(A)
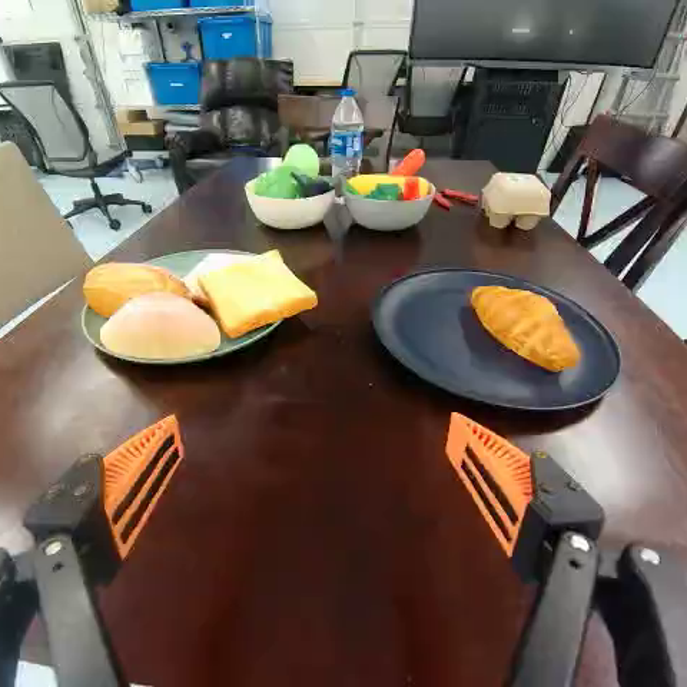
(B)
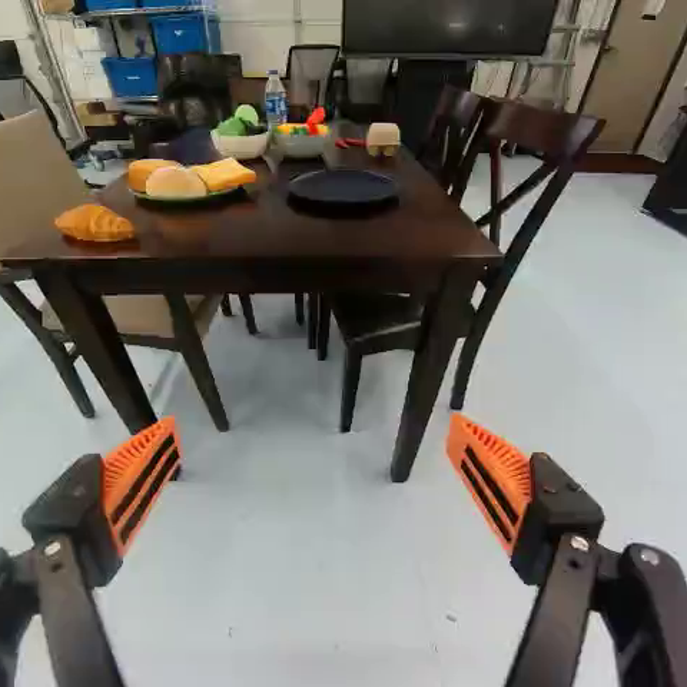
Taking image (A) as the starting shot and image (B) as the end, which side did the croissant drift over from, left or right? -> right
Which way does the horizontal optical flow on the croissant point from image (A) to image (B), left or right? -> left
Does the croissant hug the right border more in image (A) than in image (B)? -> yes
